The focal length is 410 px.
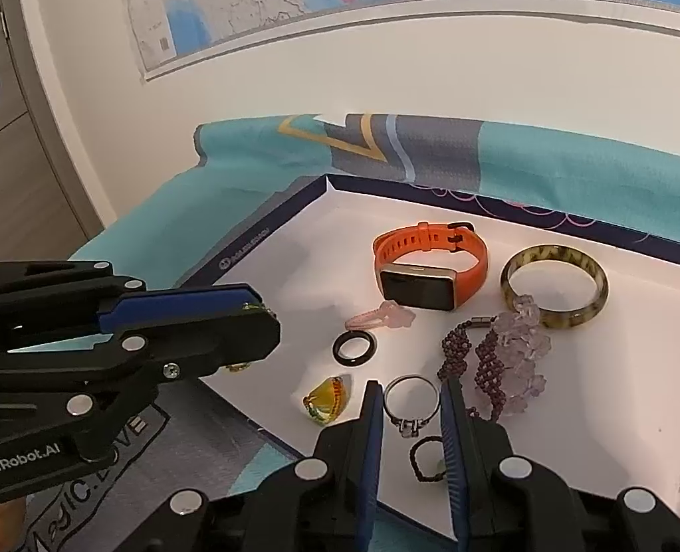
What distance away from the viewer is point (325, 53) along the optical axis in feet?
1.218

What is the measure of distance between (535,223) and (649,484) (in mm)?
163

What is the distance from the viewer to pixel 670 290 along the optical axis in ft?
0.576

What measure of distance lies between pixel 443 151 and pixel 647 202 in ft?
0.573

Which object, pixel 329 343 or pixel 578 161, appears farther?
pixel 578 161

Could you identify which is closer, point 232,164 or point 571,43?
point 571,43

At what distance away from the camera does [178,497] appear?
70 millimetres

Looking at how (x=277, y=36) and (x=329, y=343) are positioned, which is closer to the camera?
(x=329, y=343)

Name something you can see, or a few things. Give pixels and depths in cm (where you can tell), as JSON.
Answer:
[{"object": "amber-stoned ring", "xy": [328, 398]}, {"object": "tortoiseshell bangle", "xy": [560, 318]}, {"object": "small stone", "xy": [407, 421], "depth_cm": 16.5}]

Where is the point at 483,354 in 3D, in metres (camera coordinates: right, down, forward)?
(0.063, 0.035, 0.170)

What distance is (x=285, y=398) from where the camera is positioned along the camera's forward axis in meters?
0.200

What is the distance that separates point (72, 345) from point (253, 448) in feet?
0.693

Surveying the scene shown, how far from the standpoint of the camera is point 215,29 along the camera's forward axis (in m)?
0.445

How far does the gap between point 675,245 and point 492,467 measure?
18.5 cm

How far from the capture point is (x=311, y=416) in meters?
0.185

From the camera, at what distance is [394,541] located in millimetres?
132

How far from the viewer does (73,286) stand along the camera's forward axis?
13.4 cm

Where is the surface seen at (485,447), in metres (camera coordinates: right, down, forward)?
(0.033, 0.040, 0.084)
